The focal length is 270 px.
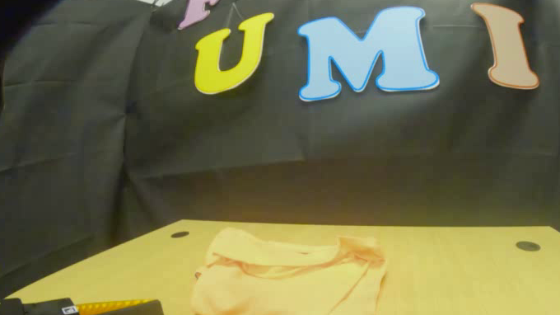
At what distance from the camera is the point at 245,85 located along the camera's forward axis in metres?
0.761

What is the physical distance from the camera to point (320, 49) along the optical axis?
661 millimetres

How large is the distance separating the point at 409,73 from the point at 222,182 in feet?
1.975

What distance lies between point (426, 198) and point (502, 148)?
9.13 inches

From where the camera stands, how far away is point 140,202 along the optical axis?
0.986 metres

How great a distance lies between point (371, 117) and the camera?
0.583m

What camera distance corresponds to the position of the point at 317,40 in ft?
2.188

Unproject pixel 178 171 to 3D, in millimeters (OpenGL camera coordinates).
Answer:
(-353, -37, -872)

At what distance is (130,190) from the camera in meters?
1.006

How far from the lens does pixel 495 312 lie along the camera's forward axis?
0.539ft

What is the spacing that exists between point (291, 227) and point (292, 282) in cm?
31.0

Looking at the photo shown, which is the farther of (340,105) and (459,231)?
(340,105)

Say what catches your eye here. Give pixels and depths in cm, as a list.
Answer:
- shirt [290,290]: 27.7 cm

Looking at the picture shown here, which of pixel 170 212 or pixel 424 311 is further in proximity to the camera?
pixel 170 212

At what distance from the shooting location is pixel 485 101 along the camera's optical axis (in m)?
0.458

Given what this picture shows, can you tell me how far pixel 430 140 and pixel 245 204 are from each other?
525 mm

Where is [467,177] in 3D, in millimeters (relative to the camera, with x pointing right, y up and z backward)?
(409, -31, -480)

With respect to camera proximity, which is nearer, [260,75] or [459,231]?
[459,231]
